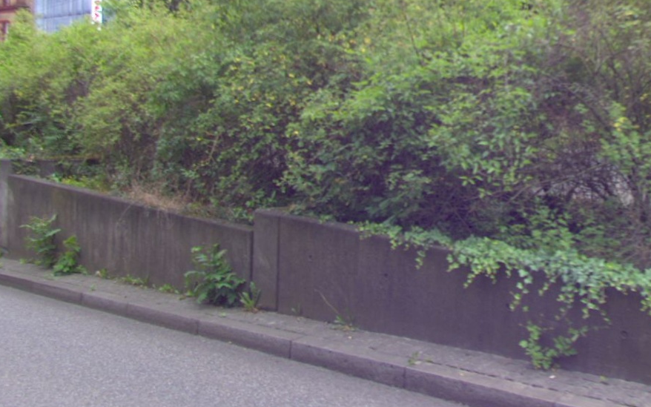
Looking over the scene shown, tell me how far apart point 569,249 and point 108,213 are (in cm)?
565

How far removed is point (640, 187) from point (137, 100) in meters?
6.23

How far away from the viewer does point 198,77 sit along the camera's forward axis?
812 centimetres

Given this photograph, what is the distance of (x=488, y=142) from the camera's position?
5808mm

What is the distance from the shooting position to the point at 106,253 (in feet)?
30.0

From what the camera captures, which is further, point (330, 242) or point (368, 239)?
point (330, 242)

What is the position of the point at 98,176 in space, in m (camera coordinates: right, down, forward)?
(-3.33, -0.41, 11.68)

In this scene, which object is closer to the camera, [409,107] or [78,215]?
[409,107]

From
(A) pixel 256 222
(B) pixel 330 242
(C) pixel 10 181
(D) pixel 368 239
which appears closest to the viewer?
(D) pixel 368 239

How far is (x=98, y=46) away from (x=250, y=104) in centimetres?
431

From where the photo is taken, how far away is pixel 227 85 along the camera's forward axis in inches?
289

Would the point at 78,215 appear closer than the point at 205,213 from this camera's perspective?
No

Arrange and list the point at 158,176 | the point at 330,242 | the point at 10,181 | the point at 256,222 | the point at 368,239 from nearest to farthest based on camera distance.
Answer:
1. the point at 368,239
2. the point at 330,242
3. the point at 256,222
4. the point at 158,176
5. the point at 10,181

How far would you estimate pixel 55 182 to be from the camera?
1038cm

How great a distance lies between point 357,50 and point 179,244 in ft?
8.87

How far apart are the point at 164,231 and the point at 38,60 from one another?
6.02 metres

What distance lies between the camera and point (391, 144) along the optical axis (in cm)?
635

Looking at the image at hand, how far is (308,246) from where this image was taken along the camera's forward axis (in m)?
6.37

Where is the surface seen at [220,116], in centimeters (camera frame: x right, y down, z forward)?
(-103, -86, 763)

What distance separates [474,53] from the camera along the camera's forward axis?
19.8ft

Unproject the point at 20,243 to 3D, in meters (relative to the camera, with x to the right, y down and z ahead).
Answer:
(-4.17, 0.51, 11.10)

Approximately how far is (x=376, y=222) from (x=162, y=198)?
3.37 metres

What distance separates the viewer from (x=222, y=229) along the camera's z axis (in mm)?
7314
